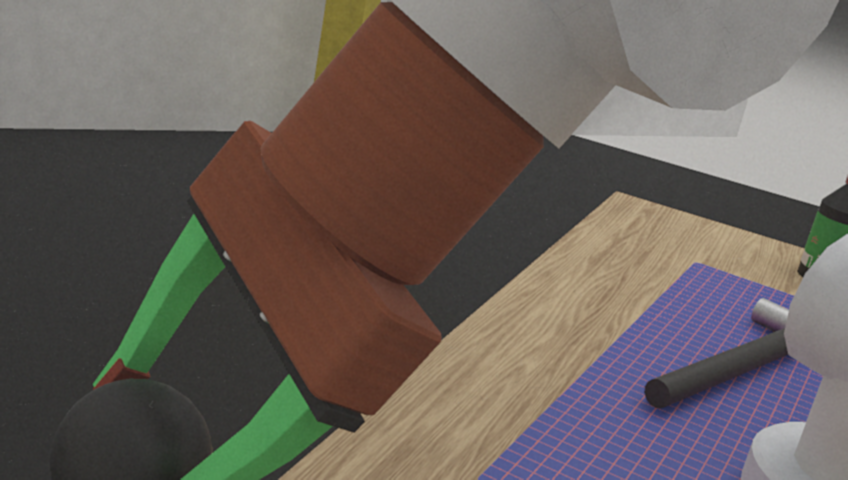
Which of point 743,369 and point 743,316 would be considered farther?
point 743,316

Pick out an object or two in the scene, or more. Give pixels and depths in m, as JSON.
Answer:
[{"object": "hammer", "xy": [724, 362], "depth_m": 0.870}]

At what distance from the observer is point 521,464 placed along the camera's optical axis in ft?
2.308

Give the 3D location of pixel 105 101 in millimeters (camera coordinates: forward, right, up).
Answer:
(4048, -1294, 563)

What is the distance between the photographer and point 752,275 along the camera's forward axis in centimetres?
117.5

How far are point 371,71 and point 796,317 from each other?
0.473 m

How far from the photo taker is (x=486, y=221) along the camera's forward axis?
12.838 feet

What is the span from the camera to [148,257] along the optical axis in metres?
3.022

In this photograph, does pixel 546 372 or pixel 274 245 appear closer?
pixel 274 245

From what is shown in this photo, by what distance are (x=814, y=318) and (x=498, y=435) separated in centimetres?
23.6

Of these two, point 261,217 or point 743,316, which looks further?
point 743,316

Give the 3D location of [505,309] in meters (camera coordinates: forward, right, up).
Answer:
(0.950, 0.078, -0.066)

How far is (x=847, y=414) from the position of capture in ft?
2.180

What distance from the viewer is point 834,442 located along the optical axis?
0.673m

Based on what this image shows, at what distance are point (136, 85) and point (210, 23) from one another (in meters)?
0.400

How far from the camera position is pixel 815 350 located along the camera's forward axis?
673mm

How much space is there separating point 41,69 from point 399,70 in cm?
390.2

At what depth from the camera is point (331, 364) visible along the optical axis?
0.301 meters
